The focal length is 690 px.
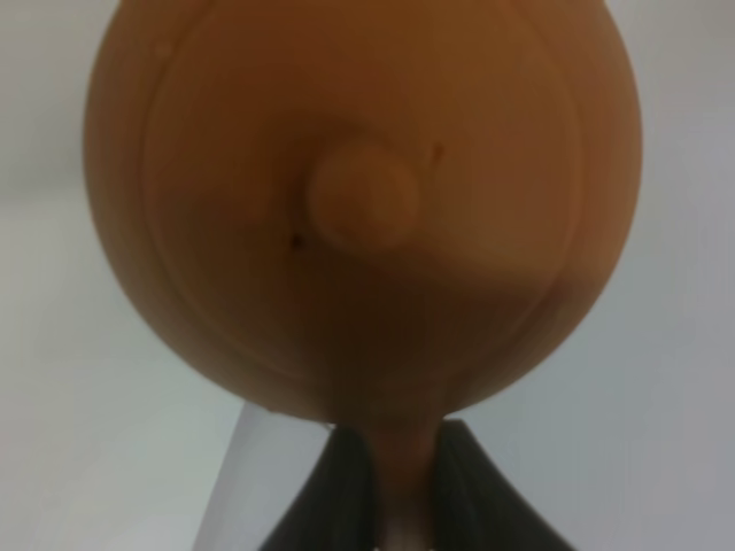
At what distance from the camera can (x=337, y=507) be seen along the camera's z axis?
88 mm

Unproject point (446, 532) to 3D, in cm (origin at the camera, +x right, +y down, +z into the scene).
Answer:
(1.1, 3.5, 9.7)

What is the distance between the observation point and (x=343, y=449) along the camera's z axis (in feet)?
0.341

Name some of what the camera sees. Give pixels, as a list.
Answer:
- brown teapot (361,208)

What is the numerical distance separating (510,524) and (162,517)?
39.6cm

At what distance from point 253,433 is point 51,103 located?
33.2cm

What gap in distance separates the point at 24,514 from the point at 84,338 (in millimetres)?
94

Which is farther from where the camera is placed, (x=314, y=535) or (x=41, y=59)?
(x=41, y=59)

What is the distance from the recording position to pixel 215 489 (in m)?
0.499

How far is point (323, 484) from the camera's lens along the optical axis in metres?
0.094

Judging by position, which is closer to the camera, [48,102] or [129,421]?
[48,102]

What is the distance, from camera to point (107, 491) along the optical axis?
1.126ft

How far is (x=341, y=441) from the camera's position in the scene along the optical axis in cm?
10.7

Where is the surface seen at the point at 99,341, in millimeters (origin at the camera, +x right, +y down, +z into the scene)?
(-99, 23, 259)

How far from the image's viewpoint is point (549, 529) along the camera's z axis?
0.265 ft

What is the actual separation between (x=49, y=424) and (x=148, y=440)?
9.0 cm

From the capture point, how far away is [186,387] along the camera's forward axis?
35.1cm

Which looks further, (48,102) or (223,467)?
(223,467)
